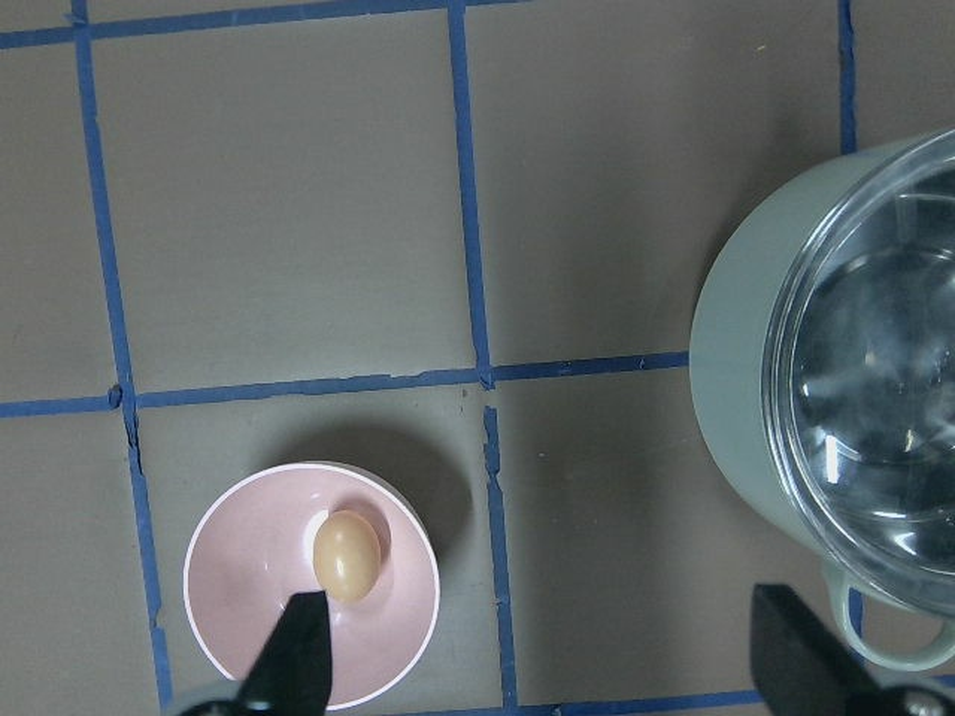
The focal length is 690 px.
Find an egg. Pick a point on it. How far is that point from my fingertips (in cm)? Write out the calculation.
Where the fingertips would meet: at (535, 608), depth ≈ 16.0 cm
Egg: at (346, 557), depth ≈ 43.1 cm
Ahead = object depth - fingertip depth = 43.1 - 16.0 = 27.1 cm
Right of the fingertips ≈ -9.8 cm
Down from the fingertips ≈ 6.7 cm
Distance = √(ahead² + right² + down²) = √(27.1² + (-9.8)² + 6.7²) = 29.6 cm
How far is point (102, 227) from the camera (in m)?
0.45
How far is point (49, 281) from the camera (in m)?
0.45
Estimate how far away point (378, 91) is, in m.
0.44
